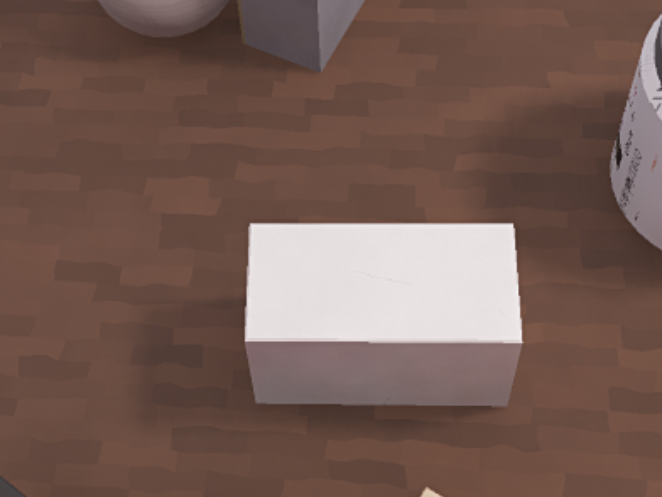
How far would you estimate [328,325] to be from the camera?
45.6 cm

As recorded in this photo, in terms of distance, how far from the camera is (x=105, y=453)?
0.496 metres

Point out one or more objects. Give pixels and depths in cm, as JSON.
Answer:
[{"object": "box", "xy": [382, 313], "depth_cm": 45.7}]

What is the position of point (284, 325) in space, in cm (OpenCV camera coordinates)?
(-1.6, 2.6, 45.6)

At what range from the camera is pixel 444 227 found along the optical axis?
1.551 ft

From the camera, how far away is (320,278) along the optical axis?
1.523 feet

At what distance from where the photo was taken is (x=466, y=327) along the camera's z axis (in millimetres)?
455

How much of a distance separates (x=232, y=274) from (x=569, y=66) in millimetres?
170

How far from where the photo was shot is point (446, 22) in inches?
23.10

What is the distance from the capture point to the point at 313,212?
54.3 cm

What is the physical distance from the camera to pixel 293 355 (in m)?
0.464

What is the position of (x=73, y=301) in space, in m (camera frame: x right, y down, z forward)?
(-0.102, 0.021, 0.526)
